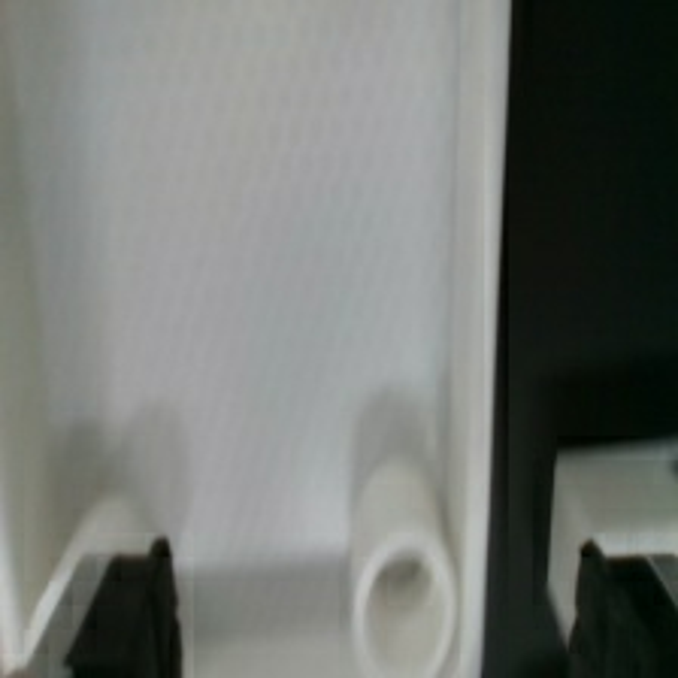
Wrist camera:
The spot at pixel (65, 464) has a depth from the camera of 16.9 cm.
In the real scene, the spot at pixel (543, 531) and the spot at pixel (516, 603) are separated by 2.0 cm, point to point.
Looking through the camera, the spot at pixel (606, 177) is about 16.5 cm away.
